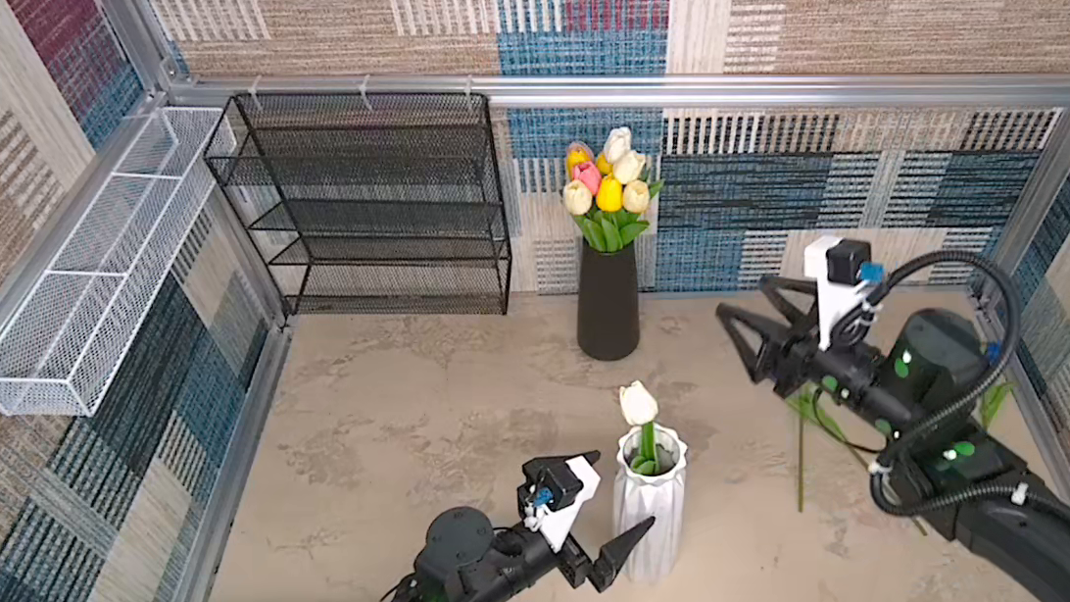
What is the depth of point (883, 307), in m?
0.626
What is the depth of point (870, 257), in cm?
62.0
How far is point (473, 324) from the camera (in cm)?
119.8
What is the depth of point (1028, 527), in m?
0.530
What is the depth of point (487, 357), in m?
1.170
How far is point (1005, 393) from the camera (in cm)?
111.1
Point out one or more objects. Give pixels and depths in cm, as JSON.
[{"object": "white ribbed ceramic vase", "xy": [657, 498], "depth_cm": 77.0}, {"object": "black cylindrical vase", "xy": [608, 285], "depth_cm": 108.0}, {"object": "black wire shelf rack", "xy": [424, 227], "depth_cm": 117.2}]
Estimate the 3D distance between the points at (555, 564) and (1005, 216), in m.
0.937
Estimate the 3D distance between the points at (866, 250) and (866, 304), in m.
0.044
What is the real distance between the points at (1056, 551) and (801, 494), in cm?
50.1
